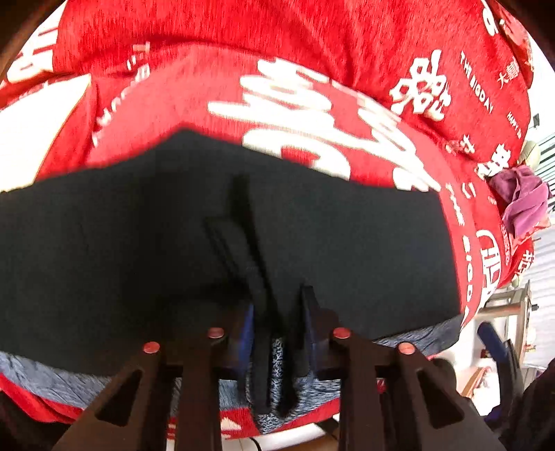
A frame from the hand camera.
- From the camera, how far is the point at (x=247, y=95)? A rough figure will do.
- 23 centimetres
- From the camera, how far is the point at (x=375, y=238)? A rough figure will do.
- 16 centimetres
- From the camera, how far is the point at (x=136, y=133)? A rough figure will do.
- 17 centimetres
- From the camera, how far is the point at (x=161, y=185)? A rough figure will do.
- 13 centimetres
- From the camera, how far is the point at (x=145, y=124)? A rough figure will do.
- 17 centimetres
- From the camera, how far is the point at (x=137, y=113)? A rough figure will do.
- 18 centimetres
